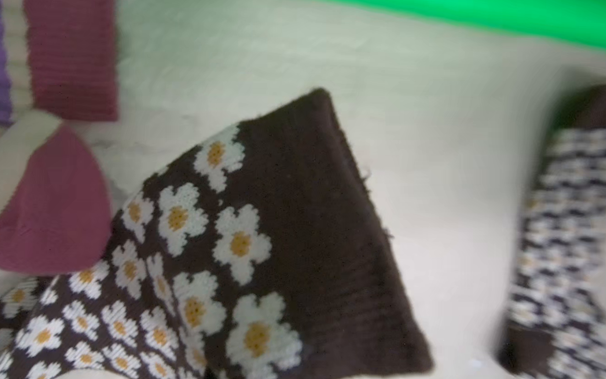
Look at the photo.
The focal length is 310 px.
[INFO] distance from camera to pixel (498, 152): 9.0 in
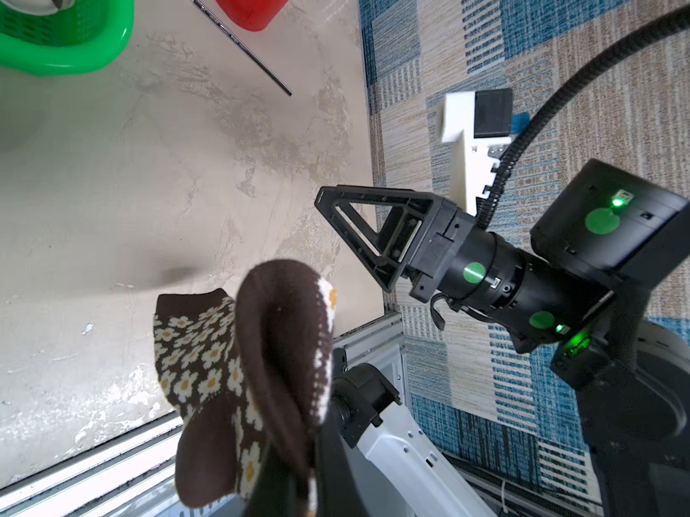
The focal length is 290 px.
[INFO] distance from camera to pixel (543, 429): 21.8 in
